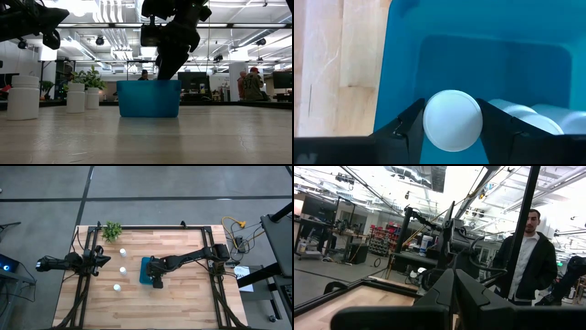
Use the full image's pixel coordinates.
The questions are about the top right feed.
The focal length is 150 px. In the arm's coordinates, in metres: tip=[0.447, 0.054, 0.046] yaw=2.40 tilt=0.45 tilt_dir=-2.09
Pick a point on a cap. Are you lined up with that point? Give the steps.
Cap: pixel (429, 121)
Where the gripper would land: (453, 107)
Offset right in the picture ≈ -0.014 m
Offset up in the picture ≈ -0.006 m
Picture right, in the arm's axes = (cos(yaw), sin(yaw)) = (cos(2.40), sin(2.40)) = (-0.737, 0.675)
Picture up, in the arm's axes = (-sin(yaw), cos(yaw)) = (-0.675, -0.737)
Move = offset right · picture right + offset up · picture up = -0.014 · (-0.737, 0.675) + (-0.006) · (-0.675, -0.737) = (0.014, -0.005) m
Goal = tip + move = (0.447, 0.054) + (0.014, -0.005) = (0.461, 0.049) m
Length of the move = √(0.014² + (-0.005)²) = 0.015 m
Lined up (within 0.02 m)? 0.015 < 0.02, so yes
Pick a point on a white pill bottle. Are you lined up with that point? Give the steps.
White pill bottle: pixel (452, 119)
Where the gripper would land: (453, 107)
Offset right in the picture ≈ 0.000 m
Offset up in the picture ≈ -0.005 m
Picture right, in the arm's axes = (cos(yaw), sin(yaw)) = (cos(2.40), sin(2.40)) = (-0.737, 0.675)
Picture up, in the arm's axes = (-sin(yaw), cos(yaw)) = (-0.675, -0.737)
Move = offset right · picture right + offset up · picture up = 0.000 · (-0.737, 0.675) + (-0.005) · (-0.675, -0.737) = (0.003, 0.004) m
Goal = tip + move = (0.447, 0.054) + (0.003, 0.004) = (0.450, 0.058) m
Length of the move = √(0.003² + 0.004²) = 0.005 m
Lined up (within 0.02 m)? 0.005 < 0.02, so yes
